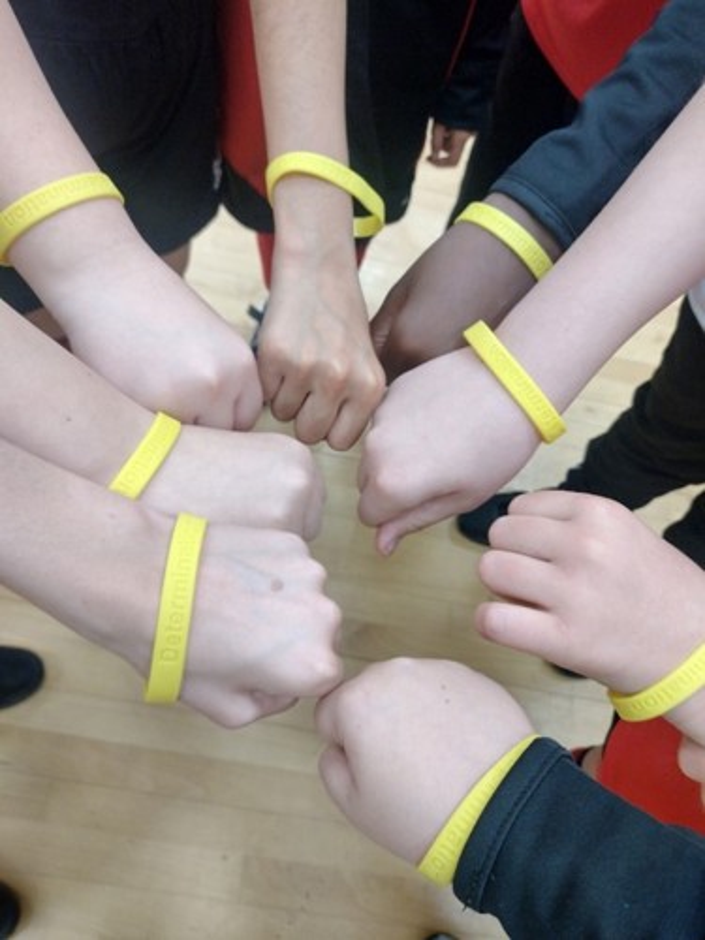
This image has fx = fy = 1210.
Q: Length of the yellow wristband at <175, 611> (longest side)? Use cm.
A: 6.3 centimeters
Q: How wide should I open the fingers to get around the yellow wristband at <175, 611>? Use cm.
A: 1.0 centimeters
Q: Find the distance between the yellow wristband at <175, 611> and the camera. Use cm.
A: 39.8 centimeters
